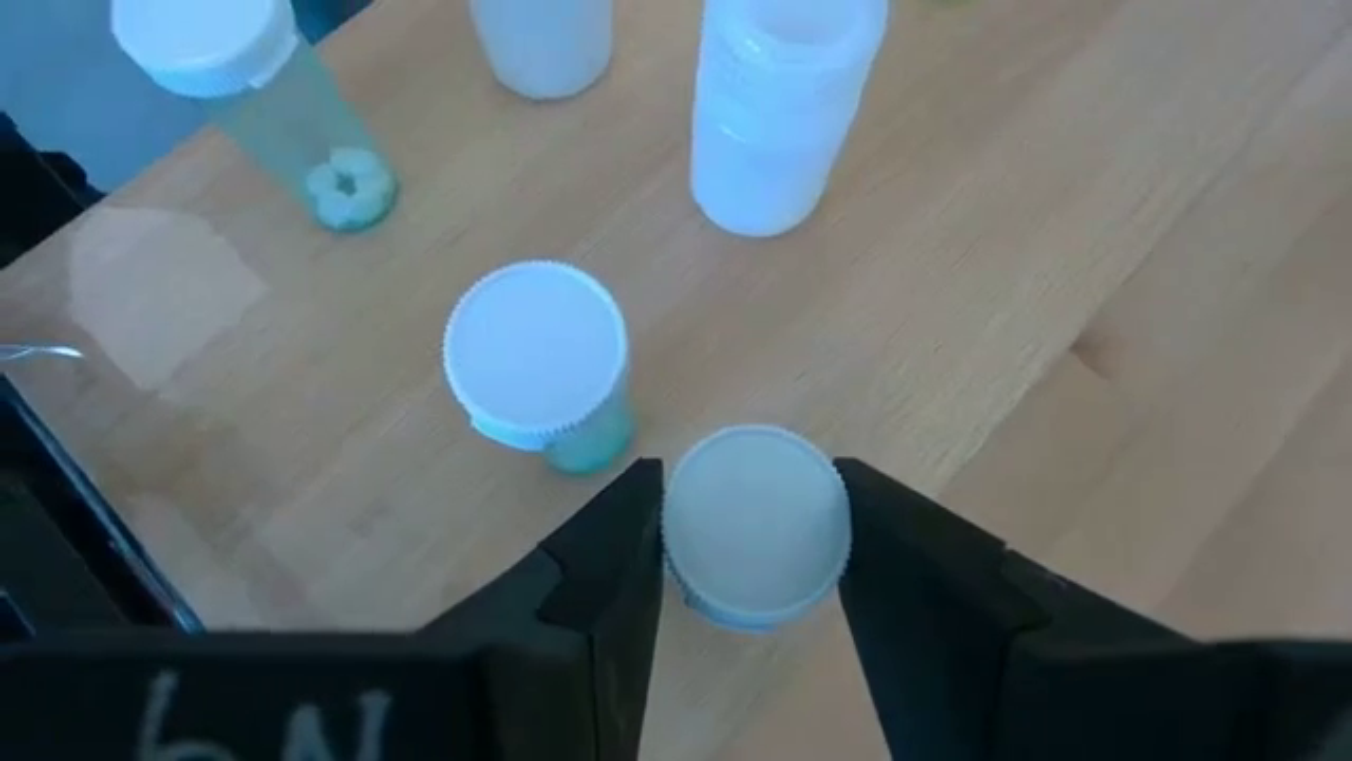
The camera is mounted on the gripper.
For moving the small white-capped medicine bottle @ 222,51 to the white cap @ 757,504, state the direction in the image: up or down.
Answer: Down.
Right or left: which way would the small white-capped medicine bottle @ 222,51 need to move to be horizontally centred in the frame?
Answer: Right.
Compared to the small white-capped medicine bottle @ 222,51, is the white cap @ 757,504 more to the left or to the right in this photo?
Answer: Right.
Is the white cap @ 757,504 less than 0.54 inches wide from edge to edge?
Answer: No.
